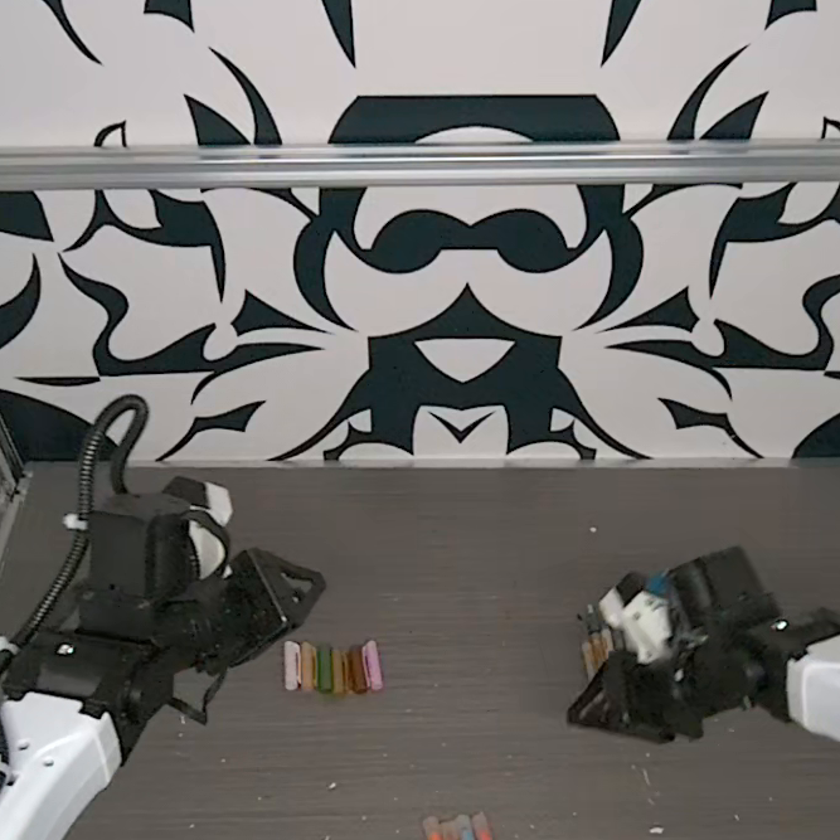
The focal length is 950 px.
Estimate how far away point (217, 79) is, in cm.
89.6
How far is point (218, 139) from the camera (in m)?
0.944
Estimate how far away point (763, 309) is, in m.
1.108
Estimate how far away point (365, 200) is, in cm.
100.3
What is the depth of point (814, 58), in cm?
88.8
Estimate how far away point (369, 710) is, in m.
1.011
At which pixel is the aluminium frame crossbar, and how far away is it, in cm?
(184, 163), 95.8 cm
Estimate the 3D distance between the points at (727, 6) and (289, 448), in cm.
69.5
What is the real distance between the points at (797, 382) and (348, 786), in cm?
74.2
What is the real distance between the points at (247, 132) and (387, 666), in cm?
56.1
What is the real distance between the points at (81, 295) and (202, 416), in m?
0.207
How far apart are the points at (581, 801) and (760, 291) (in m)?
0.614
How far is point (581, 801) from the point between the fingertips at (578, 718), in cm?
10.6
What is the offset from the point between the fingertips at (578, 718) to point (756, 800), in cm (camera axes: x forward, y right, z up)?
5.0, 18.3, -8.9
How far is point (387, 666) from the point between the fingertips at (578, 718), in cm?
23.8
